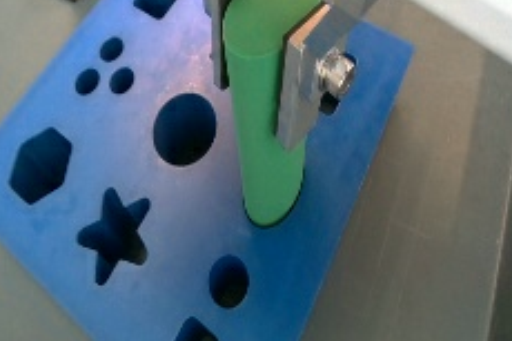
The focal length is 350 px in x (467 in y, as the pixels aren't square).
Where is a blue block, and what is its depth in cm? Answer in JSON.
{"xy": [163, 270], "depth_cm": 19.7}
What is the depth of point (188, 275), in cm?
19.5
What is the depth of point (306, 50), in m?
0.110
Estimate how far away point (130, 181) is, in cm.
21.9
